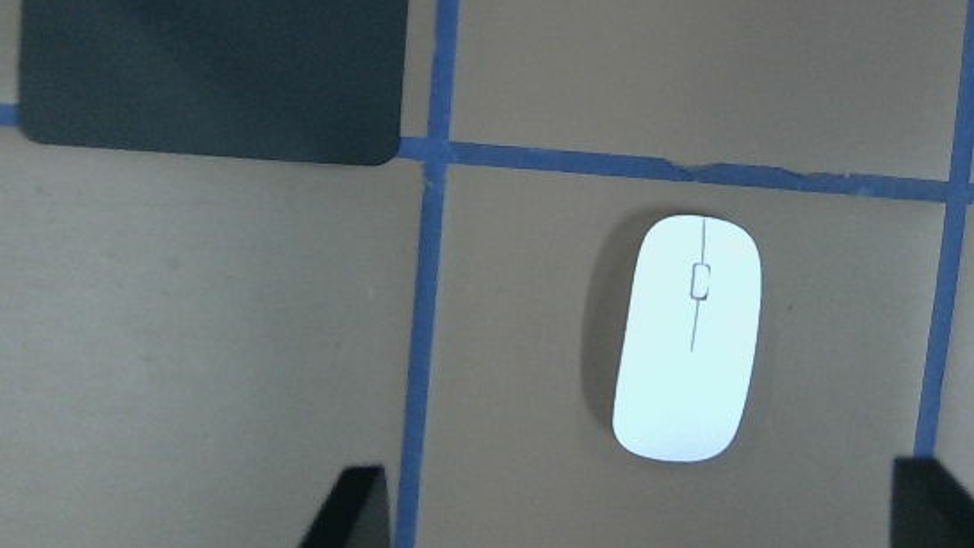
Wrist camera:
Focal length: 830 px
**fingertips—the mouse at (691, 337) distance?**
0.205 metres

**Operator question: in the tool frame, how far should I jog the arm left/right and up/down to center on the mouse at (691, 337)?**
0.039 metres right, 0.032 metres down

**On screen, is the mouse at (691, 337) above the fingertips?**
yes

